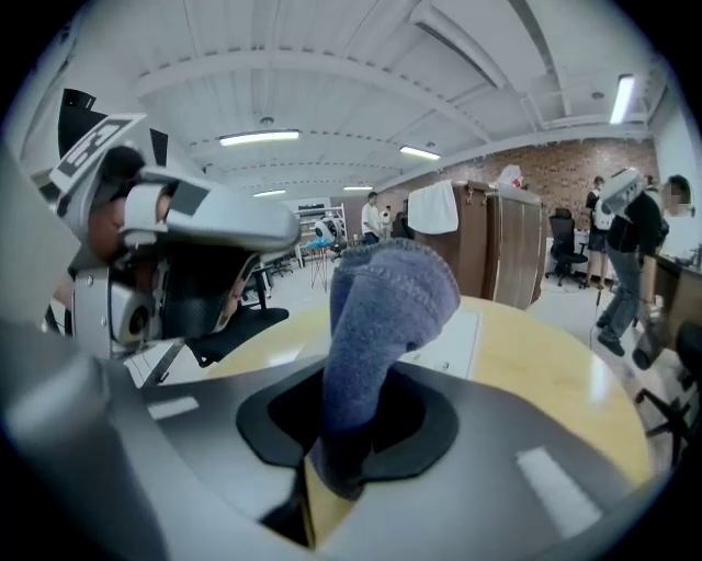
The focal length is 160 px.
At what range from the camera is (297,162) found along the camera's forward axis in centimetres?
360.1

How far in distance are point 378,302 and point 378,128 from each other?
12.544 feet

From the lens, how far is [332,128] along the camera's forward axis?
7.978 ft

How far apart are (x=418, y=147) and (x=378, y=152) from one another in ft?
3.27

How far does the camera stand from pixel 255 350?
0.820 ft

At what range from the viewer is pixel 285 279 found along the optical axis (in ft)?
11.68

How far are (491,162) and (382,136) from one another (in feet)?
8.18

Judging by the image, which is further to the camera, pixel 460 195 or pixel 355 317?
pixel 460 195

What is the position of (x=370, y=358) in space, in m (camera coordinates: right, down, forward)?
(0.006, 0.032, 0.059)

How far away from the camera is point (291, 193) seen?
4.68 metres

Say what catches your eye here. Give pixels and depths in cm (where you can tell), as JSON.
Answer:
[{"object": "phone", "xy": [451, 338]}, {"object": "cloth", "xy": [384, 312], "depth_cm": 6.0}]

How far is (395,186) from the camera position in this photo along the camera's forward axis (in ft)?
17.71

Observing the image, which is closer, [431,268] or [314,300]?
[431,268]

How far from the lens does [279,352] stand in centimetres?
24.6

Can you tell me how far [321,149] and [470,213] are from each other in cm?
379.3

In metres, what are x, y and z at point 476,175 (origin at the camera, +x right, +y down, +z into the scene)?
(2.864, -2.308, 2.972)

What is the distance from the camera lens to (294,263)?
5.06 metres

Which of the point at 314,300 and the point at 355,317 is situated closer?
the point at 355,317
